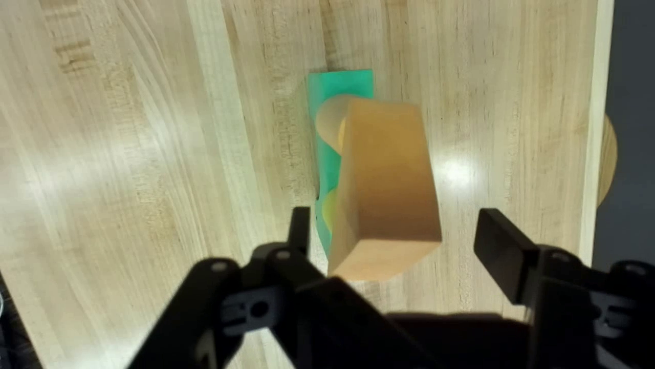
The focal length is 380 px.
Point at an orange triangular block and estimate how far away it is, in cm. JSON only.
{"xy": [391, 169], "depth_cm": 16.7}
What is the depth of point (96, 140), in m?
0.314
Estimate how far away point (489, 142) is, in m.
0.381
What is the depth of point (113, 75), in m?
0.303
